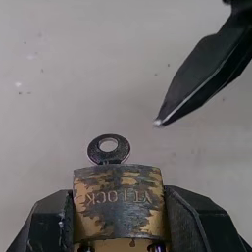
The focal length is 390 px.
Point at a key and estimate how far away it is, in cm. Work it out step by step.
Pixel: (107, 148)
Edge pixels: (87, 149), (130, 149)
Apparent size = 130 − 87 = 43 px
Physical size ≈ 1.3 cm
Distance = focal length × physical size ÷ apparent size = 390 × 1.3 ÷ 43 = 11.8 cm
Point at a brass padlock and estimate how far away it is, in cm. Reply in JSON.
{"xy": [118, 205], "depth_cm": 9.1}
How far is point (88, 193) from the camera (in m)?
0.094
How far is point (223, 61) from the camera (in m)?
0.152
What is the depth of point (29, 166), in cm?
22.0
